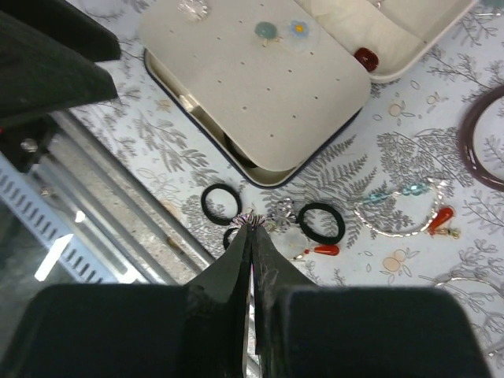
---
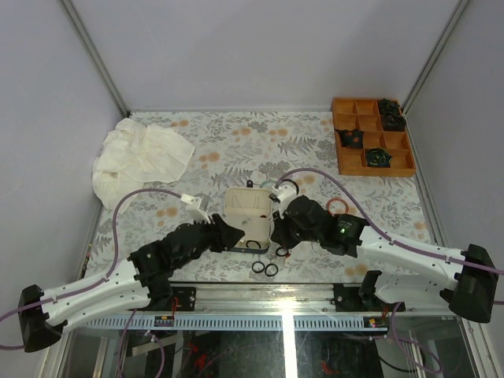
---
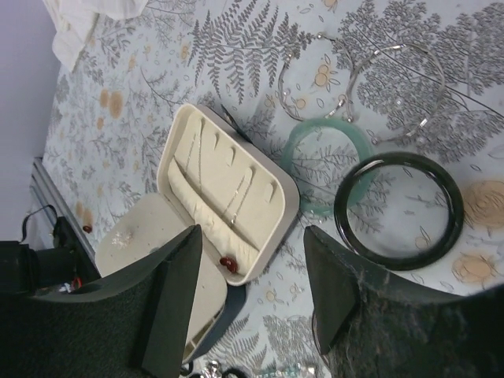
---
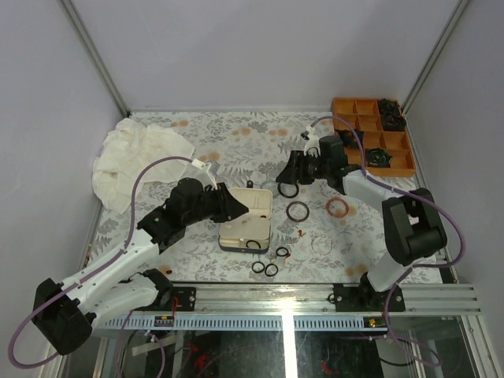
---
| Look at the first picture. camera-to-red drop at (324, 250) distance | 25 centimetres |
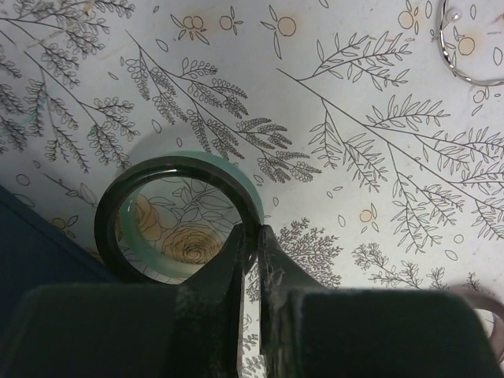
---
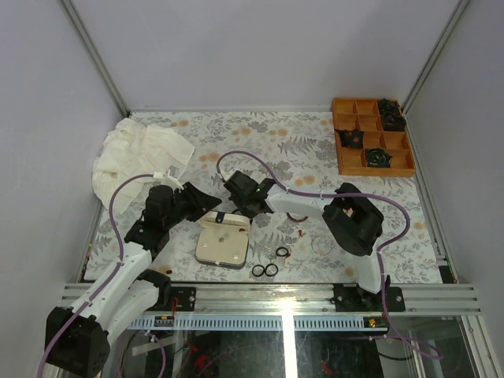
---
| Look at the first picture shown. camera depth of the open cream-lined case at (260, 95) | 20 centimetres |
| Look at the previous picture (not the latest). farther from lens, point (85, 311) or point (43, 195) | Point (43, 195) |
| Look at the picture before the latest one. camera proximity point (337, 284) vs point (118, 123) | Point (118, 123) |
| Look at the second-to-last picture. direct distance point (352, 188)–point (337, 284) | 6 centimetres |
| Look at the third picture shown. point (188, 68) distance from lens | 34 centimetres |
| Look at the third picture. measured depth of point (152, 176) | 39 centimetres |
